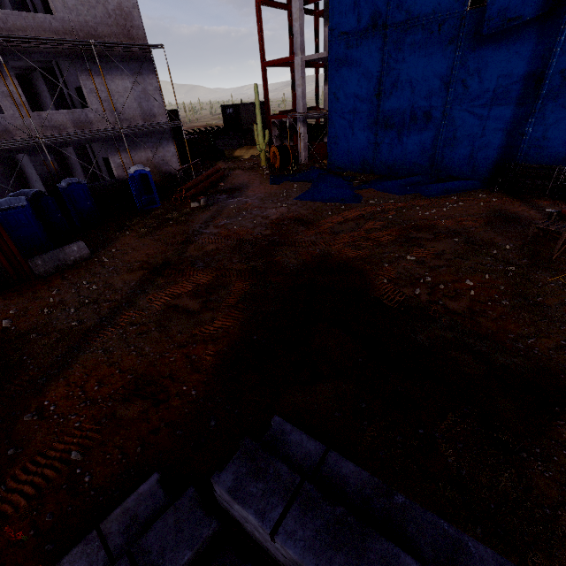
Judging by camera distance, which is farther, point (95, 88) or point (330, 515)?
point (95, 88)

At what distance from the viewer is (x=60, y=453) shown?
502 cm

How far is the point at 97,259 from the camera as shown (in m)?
11.9

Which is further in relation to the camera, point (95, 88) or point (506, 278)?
point (95, 88)

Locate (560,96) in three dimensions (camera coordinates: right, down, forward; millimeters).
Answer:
(12889, -8654, 13156)

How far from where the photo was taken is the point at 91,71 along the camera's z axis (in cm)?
1602

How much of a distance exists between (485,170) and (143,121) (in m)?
21.4

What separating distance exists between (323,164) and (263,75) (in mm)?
10133

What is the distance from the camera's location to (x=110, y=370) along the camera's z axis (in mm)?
6664

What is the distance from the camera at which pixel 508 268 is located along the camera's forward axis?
8.93 metres

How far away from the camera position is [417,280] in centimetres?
877

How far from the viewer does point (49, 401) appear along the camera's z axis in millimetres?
6039

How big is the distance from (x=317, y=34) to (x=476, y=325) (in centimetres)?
3348

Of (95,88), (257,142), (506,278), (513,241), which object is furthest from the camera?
(257,142)

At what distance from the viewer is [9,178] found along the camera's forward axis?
20.5 m

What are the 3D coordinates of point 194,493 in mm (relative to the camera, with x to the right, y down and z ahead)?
(-1172, 2770, 3732)

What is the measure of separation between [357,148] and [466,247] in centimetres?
1321

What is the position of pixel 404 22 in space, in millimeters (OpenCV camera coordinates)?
(6704, -14358, 15602)

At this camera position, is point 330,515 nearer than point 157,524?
Yes

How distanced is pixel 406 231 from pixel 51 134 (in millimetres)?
19047

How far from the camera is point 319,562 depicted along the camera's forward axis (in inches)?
99.7

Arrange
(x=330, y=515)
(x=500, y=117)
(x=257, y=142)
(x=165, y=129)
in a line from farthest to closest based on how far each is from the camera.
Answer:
1. (x=257, y=142)
2. (x=165, y=129)
3. (x=500, y=117)
4. (x=330, y=515)

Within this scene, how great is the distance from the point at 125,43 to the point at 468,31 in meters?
17.9
